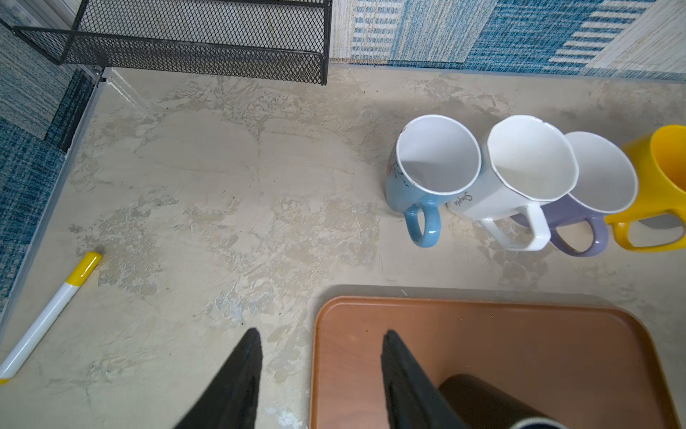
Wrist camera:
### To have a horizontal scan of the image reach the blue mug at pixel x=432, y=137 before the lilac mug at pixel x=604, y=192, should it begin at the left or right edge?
Left

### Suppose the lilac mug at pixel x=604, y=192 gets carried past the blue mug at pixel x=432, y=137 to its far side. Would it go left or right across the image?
Left

